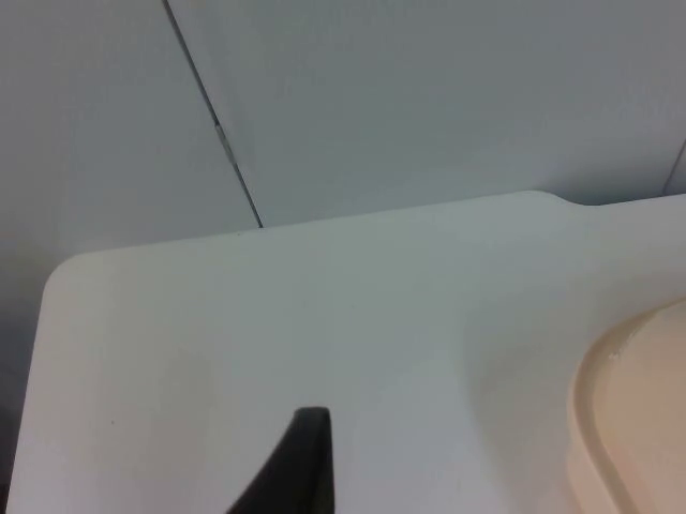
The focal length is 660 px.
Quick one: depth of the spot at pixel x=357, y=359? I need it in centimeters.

56.2 cm.

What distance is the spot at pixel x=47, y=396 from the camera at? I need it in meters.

0.579 m.

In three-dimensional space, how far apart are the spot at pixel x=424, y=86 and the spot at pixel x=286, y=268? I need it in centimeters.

21.6 cm.

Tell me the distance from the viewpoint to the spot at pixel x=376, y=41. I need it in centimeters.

46.2 cm.

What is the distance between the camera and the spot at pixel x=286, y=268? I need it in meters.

0.621 m.

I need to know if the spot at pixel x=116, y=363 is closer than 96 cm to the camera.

Yes.

